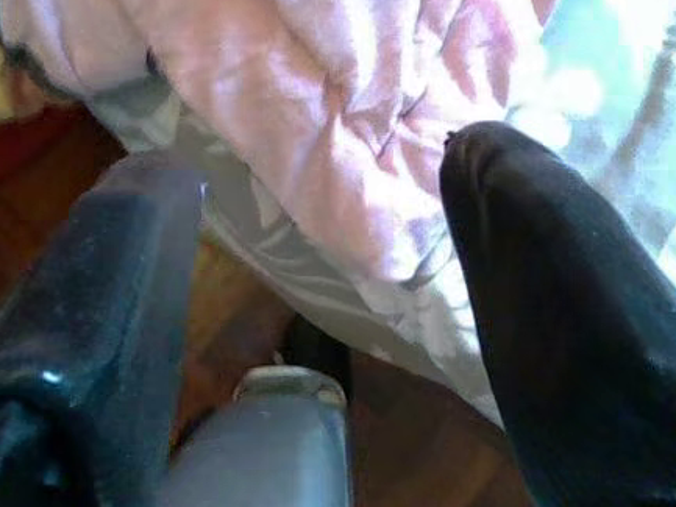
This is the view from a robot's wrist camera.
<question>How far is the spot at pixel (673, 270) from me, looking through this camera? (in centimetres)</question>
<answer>25.1 centimeters</answer>
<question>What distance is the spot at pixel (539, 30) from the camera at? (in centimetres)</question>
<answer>24.1 centimeters</answer>
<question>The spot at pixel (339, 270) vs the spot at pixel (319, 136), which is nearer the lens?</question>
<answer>the spot at pixel (319, 136)</answer>
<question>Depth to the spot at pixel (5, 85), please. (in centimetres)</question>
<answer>26.2 centimeters</answer>
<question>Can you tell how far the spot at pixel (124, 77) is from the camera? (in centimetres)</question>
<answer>24.6 centimeters</answer>
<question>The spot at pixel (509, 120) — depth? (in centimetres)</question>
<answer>25.0 centimeters</answer>
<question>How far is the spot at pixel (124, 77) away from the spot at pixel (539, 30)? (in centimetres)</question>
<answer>16.6 centimeters</answer>
